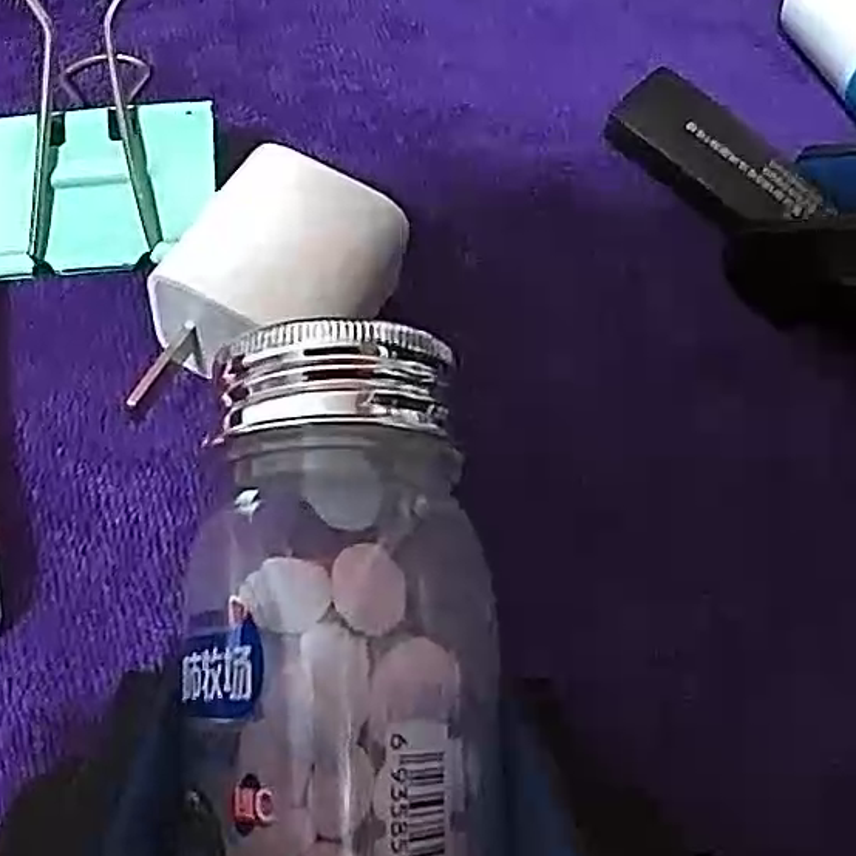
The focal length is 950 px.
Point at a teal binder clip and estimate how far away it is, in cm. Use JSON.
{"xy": [87, 184], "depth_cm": 14.4}
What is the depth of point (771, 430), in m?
0.155
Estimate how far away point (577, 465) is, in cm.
14.8
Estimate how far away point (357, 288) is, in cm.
13.0
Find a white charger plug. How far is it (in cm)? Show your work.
Position in the image: (283, 260)
Edge pixels: (148, 298), (391, 199)
Apparent span = sqrt((391 - 148)**2 + (298 - 199)**2) = 262 px
True span ~ 3.7 cm
Depth = focal length * true span / apparent span = 950 * 3.7 / 262 = 13.4 cm
